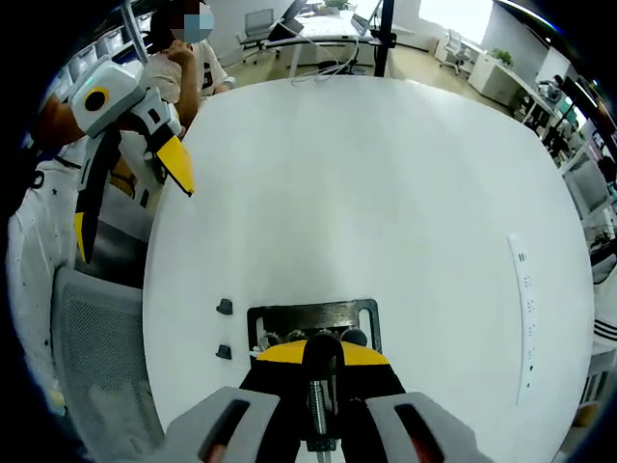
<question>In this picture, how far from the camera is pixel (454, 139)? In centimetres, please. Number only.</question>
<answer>29.4</answer>
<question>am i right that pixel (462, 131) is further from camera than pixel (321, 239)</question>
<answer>Yep</answer>
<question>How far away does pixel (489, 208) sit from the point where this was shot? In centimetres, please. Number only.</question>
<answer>24.3</answer>
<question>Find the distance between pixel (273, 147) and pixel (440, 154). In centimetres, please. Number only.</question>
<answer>27.6</answer>
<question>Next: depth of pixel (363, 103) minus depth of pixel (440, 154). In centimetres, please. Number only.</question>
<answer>4.7</answer>
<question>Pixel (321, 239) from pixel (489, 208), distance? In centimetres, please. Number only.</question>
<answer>28.0</answer>
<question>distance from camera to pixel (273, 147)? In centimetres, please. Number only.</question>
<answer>28.6</answer>
